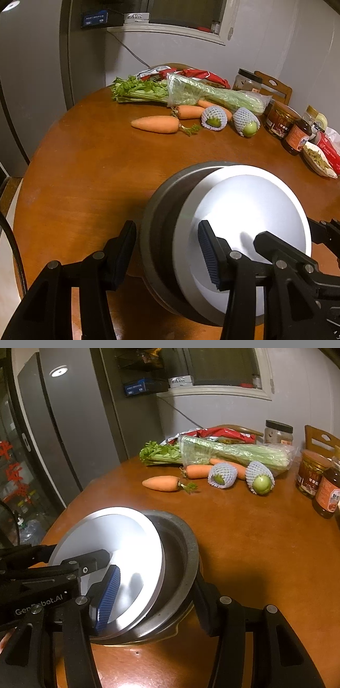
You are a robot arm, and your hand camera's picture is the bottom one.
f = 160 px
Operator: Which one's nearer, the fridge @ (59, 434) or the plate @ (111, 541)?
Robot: the plate
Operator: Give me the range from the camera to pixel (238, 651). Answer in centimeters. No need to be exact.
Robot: 4 centimeters
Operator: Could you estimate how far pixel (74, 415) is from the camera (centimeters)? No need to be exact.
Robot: 68 centimeters
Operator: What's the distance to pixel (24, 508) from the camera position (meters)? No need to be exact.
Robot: 1.09 meters
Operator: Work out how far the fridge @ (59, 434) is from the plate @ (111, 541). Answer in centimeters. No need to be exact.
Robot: 115 centimeters
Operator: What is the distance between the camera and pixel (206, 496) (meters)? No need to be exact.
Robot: 0.31 meters
